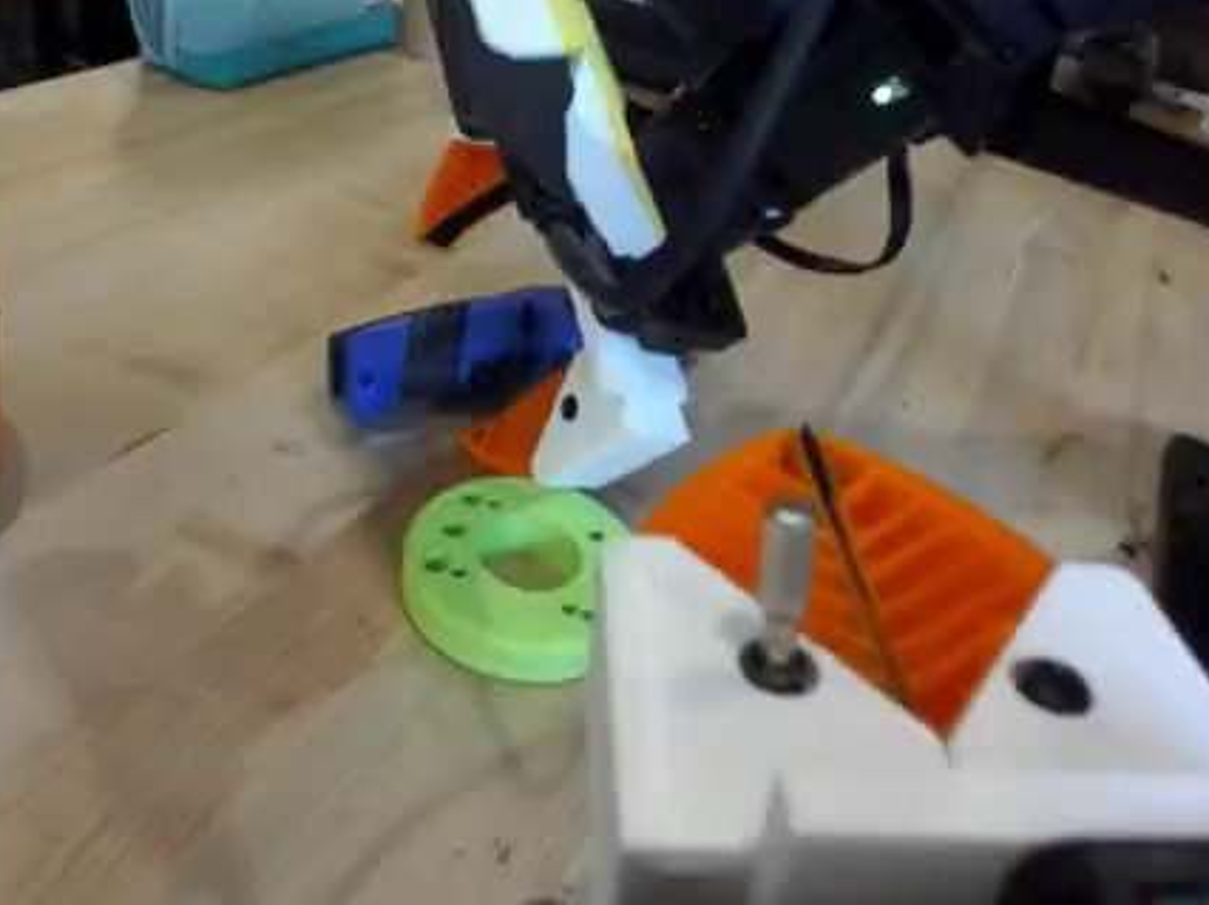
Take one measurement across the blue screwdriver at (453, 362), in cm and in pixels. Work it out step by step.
Physical size ~ 4.9 cm
Edges: (441, 303), (464, 411)
Size in pixels = sqrt((464 - 441)**2 + (411 - 303)**2) = 110 px
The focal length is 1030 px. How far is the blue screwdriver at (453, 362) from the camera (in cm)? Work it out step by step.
Distance from the camera = focal length * physical size / size in pixels = 1030 * 4.9 / 110 = 45.9 cm
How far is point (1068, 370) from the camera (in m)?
0.607
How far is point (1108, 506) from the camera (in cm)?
50.0
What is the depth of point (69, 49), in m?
2.065
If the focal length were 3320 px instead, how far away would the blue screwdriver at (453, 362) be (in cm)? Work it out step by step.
Distance from the camera = focal length * physical size / size in pixels = 3320 * 4.9 / 110 = 147.9 cm
